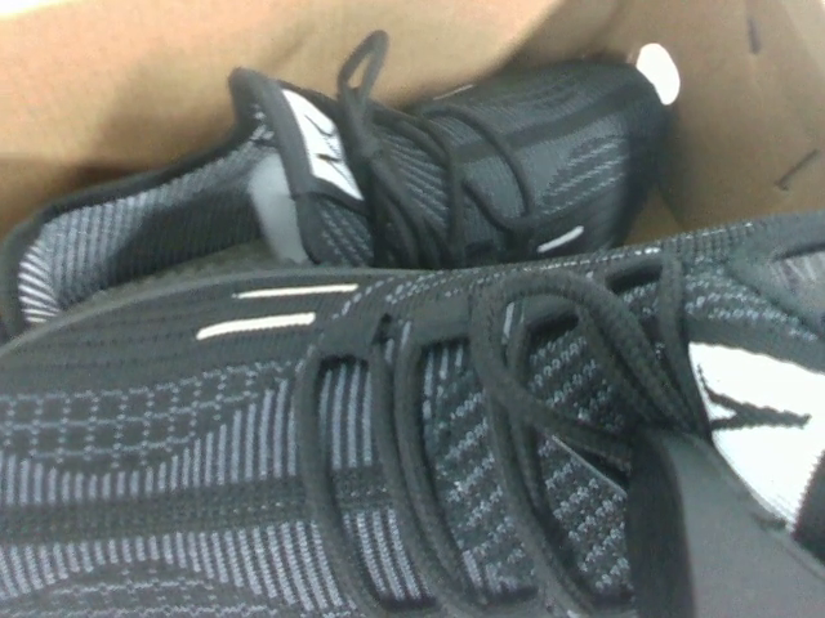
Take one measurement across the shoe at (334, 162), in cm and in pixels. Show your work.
Real size ≈ 23.9 cm
Edge pixels: (52, 204), (666, 115)
Size in pixels = √((666 − 52)² + (204 − 115)²) = 620 px
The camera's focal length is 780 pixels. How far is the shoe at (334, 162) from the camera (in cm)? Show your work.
Distance = focal length × real size / size in pixels = 780 × 23.9 / 620 = 30.1 cm
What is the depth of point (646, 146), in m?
0.321
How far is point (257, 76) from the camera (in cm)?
21.4
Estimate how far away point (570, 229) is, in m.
0.297
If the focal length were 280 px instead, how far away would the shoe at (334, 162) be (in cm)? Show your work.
Distance = focal length × real size / size in pixels = 280 × 23.9 / 620 = 10.8 cm
